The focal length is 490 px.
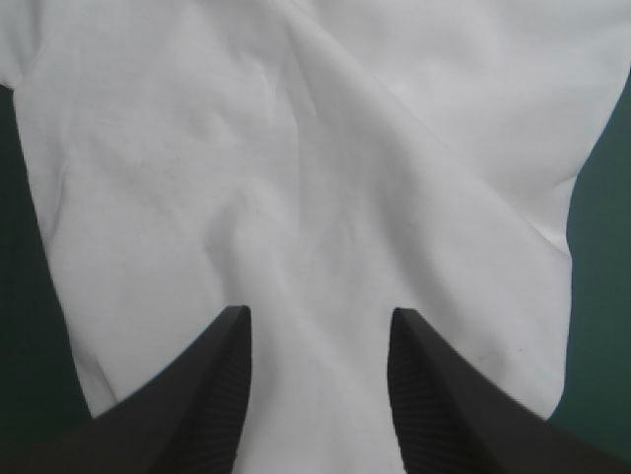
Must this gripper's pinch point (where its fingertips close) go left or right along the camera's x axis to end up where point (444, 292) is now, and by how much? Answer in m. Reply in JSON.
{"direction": "right", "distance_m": 0.061}

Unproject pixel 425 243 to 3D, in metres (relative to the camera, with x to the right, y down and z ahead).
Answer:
(0.053, 0.014, 0.233)

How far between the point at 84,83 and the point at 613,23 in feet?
0.792

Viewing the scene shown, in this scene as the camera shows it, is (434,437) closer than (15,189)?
Yes

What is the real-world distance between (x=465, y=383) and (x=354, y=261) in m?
0.149

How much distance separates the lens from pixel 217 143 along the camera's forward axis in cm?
22.9

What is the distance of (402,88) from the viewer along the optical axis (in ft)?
0.735

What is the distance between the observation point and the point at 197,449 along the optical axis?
0.074 meters

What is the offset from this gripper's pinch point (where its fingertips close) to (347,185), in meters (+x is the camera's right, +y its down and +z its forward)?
(0.014, -0.046, 0.107)

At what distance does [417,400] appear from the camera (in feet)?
0.311

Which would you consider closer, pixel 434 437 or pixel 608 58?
pixel 434 437

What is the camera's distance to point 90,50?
0.228 m

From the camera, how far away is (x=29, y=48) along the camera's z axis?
0.228 metres

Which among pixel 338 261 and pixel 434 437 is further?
pixel 338 261

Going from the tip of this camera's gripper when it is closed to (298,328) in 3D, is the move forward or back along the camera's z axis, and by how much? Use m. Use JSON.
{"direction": "forward", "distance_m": 0.112}

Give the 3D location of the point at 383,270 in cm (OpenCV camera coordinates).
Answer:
(3.3, 2.7, 23.5)

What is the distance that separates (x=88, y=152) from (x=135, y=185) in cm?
2.7

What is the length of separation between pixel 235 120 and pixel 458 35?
109 millimetres

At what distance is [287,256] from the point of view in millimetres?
232

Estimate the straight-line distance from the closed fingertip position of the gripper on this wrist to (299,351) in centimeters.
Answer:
11.8

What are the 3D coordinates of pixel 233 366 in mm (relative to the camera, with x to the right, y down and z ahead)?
(-16, 31, 99)

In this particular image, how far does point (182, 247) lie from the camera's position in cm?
23.5

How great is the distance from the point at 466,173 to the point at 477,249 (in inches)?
1.44

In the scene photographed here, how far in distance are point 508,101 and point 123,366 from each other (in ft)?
0.731

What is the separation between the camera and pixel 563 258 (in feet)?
0.758
